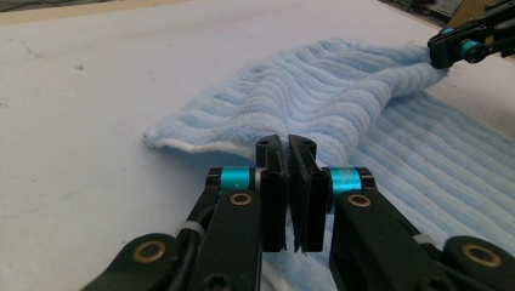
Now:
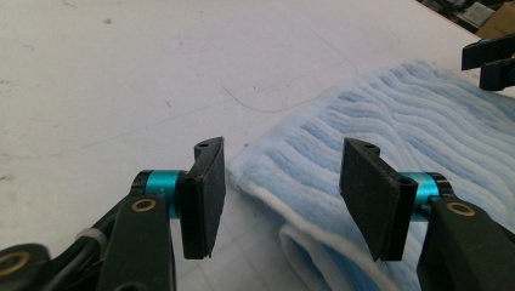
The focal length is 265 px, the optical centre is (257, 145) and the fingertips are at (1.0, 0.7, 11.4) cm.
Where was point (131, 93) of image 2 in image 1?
[107, 137]
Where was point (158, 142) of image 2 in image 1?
[137, 183]
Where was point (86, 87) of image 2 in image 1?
[62, 137]
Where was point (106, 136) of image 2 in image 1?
[84, 184]
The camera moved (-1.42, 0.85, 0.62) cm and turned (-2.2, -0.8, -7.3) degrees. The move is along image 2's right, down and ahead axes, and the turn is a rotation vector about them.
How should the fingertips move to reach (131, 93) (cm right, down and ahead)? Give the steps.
Match in image 1: (107, 137)
Lens distortion: small
With the camera's turn undone = (107, 137) rotated by (2.2, 0.8, 7.3) degrees = (114, 108)
Shift in x = 114 − 131 = -17 px
Pixels from centre = 114 − 257 = -143 px
Depth = (focal length × move right − pixels from centre × move ahead) / shift = (265 × (-1.42) − (-143) × 0.62) / (-17) = (-376.3 − (-88.66)) / (-17) = -287.64 / (-17) = 16.9 cm
Right of the camera = (x − centre x) × depth / focal length = (131 − 257) × 16.9 / 265 = -8.0 cm
Down from the camera = (y − centre y) × depth / focal length = (93 − 145) × 16.9 / 265 = -3.3 cm
From the fingertips = (right, down, depth) − fingertips = (-8.0, -3.3, 16.9) − (1.0, 0.7, 11.4) = (-9.0, -4.0, 5.5) cm
Between the fingers? no
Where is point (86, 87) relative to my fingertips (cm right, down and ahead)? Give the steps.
Match in image 1: (62, 137)
Lens distortion: small
With the camera's turn undone = (62, 137) rotated by (2.2, 0.8, 7.3) degrees = (70, 103)
Shift in x = 70 − 86 = -16 px
Pixels from centre = 70 − 257 = -187 px
Depth = (focal length × move right − pixels from centre × move ahead) / shift = (265 × (-1.42) − (-187) × 0.62) / (-16) = (-376.3 − (-115.94)) / (-16) = -260.36 / (-16) = 16.3 cm
Right of the camera ≈ -10.7 cm
Down from the camera ≈ -3.6 cm
From the fingertips = (right, down, depth) − fingertips = (-10.7, -3.6, 16.3) − (1.0, 0.7, 11.4) = (-11.7, -4.3, 4.9) cm
Between the fingers? no
